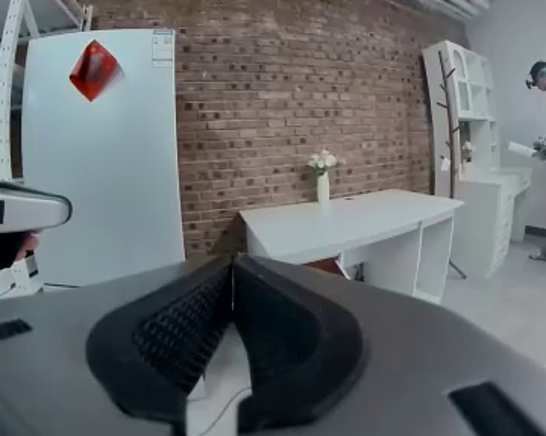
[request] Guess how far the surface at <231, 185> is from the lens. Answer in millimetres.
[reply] 1318 mm.
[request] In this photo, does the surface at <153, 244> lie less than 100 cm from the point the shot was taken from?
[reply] Yes.
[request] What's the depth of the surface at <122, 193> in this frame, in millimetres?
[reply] 602 mm.
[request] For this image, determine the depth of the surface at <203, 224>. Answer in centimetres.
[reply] 132.8 cm.
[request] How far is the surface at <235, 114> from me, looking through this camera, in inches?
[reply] 47.6 in.
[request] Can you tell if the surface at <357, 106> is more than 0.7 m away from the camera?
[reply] Yes.
